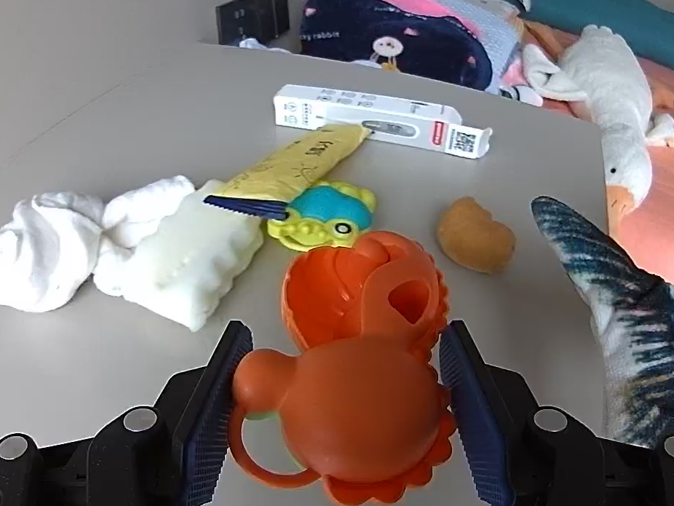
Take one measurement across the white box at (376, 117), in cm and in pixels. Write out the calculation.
Real span ≈ 17.2 cm
Opposite edges: (273, 99), (490, 137)
Span in pixels = √((490 − 273)² + (137 − 99)²) = 220 px
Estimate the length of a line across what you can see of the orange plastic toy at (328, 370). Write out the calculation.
Real span ≈ 4.3 cm
Opposite edges: (234, 376), (428, 364)
Span in pixels = √((428 − 234)² + (376 − 364)²) = 194 px
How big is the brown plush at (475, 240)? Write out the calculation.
Real span ≈ 4.5 cm
Opposite edges: (443, 213), (506, 265)
Span in pixels = √((506 − 443)² + (265 − 213)²) = 82 px
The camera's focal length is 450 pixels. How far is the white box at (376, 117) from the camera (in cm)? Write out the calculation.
Depth = focal length × real span / span in pixels = 450 × 17.2 / 220 = 35.2 cm
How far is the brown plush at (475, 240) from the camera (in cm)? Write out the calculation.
Depth = focal length × real span / span in pixels = 450 × 4.5 / 82 = 24.7 cm
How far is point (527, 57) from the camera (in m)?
0.98
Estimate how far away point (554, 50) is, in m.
1.31
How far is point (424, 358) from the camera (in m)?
0.11
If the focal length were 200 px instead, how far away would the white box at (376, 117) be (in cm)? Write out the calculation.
Depth = focal length × real span / span in pixels = 200 × 17.2 / 220 = 15.6 cm
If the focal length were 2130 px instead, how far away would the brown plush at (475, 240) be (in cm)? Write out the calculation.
Depth = focal length × real span / span in pixels = 2130 × 4.5 / 82 = 116.9 cm
